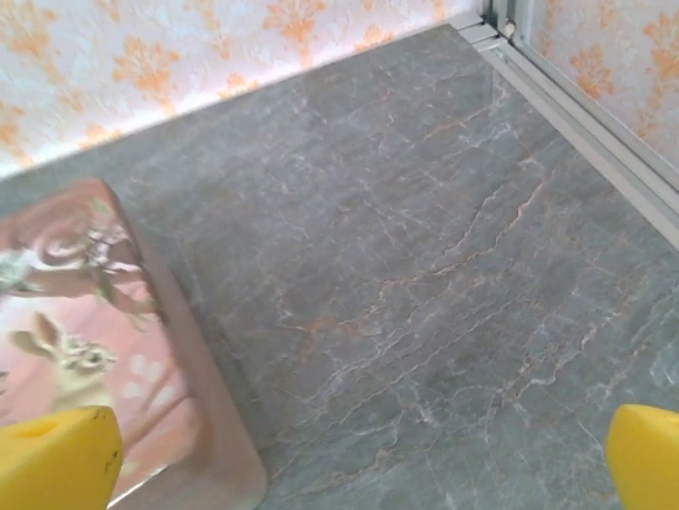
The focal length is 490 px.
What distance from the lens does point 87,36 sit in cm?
40.9

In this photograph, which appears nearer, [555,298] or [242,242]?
[555,298]

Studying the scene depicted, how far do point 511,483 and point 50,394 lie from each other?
0.195 meters

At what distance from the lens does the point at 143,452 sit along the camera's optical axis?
168 mm

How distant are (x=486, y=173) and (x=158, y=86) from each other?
12.33 inches

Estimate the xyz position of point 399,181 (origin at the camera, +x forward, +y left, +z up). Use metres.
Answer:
(0.341, -0.042, 0.052)

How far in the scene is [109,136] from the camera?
1.522 feet

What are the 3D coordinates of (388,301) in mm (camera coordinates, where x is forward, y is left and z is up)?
(284, -29, -27)

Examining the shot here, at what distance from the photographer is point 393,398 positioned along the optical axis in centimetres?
24.9

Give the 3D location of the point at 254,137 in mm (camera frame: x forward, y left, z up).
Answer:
(404, 70, 97)

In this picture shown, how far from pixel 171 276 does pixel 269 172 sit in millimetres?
112

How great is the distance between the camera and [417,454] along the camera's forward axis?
0.757 ft

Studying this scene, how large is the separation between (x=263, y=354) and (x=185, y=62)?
0.993 ft

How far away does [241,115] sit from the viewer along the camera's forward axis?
16.82 inches

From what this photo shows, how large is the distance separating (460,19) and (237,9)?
0.220 m

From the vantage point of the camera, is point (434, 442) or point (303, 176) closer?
point (434, 442)

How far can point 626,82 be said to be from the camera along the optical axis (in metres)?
0.378

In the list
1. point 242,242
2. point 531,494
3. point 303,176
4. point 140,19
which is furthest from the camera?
point 140,19

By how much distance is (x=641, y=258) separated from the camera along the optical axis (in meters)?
0.266

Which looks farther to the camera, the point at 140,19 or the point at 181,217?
the point at 140,19

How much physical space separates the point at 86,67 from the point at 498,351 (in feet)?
1.342

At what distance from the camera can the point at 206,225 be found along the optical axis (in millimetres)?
353

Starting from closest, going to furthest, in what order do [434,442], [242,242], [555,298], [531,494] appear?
1. [531,494]
2. [434,442]
3. [555,298]
4. [242,242]
